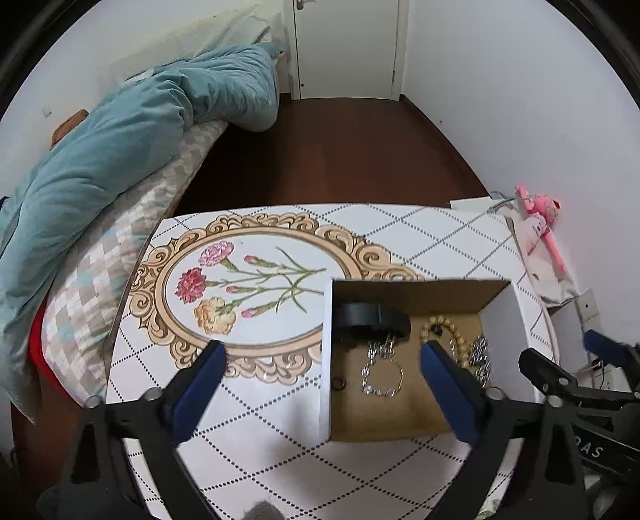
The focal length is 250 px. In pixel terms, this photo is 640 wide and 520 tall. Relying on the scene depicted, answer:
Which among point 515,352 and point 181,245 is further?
point 181,245

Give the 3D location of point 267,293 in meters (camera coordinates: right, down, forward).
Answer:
(-0.061, 0.024, 0.263)

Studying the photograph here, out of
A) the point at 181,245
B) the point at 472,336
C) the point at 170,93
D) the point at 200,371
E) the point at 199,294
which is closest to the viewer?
the point at 200,371

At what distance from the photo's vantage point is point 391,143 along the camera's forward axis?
1.259m

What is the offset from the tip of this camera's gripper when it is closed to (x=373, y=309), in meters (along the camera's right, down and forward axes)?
(0.041, -0.005, 0.061)

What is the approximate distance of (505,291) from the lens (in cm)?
19.1

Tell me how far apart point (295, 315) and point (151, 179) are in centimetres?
41.2

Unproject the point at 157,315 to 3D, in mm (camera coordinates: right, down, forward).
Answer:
(-201, 54, 248)

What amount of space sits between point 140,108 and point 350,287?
1.596ft

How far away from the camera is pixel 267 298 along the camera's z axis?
26.0 cm

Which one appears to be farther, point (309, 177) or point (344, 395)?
point (309, 177)

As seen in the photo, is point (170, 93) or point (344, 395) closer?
point (344, 395)

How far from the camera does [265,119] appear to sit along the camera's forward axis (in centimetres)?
90.0

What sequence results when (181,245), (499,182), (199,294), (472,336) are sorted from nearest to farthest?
(472,336) < (199,294) < (181,245) < (499,182)

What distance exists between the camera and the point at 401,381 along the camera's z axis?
0.207m

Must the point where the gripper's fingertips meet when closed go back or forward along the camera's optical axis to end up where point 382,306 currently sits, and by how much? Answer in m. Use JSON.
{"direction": "forward", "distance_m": 0.064}

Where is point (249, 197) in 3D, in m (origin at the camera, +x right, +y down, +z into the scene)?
(-0.320, -0.326, 1.018)

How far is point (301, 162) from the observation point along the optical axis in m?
1.147

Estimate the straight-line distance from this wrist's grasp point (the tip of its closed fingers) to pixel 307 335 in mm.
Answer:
112

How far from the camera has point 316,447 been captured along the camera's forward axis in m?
0.180

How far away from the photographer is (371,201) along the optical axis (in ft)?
3.245

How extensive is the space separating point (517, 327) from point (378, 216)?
222 millimetres

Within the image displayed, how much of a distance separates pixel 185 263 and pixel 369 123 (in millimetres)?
1581

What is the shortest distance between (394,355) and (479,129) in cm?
119.8

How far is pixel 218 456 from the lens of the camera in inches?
6.64

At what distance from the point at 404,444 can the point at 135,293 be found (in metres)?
0.362

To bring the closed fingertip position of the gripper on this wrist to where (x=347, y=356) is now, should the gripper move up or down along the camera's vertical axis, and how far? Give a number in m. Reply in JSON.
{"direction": "down", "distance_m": 0.046}
